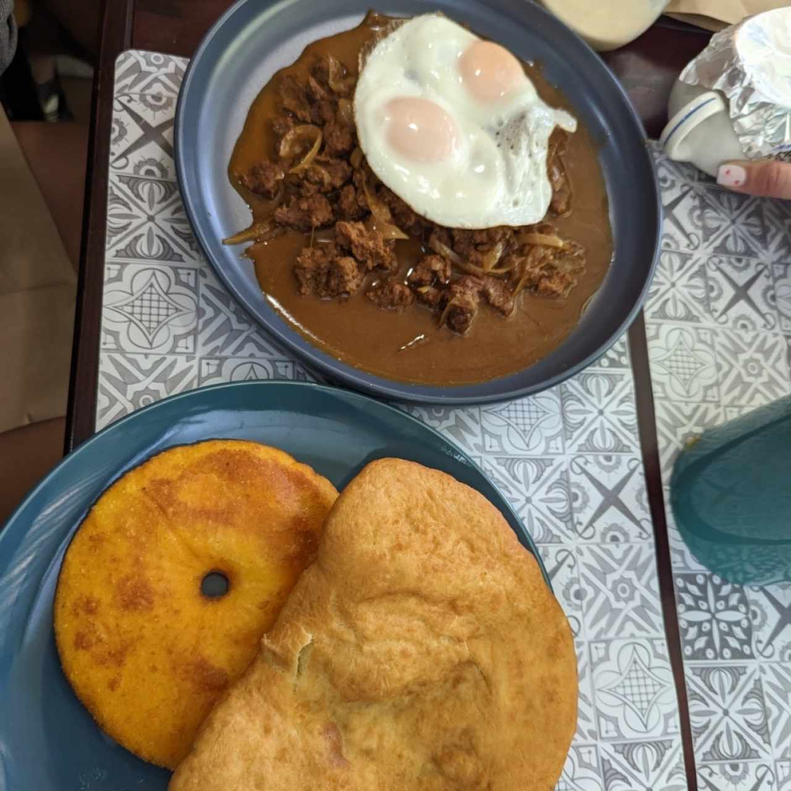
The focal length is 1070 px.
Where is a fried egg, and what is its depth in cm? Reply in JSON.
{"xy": [455, 126], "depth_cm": 57.9}
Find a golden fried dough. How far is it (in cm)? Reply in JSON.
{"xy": [161, 578], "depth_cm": 46.3}
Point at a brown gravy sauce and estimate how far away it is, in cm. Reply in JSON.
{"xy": [418, 324], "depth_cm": 54.8}
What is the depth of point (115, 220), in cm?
53.7
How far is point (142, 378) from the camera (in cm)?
51.9
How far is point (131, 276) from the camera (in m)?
0.53
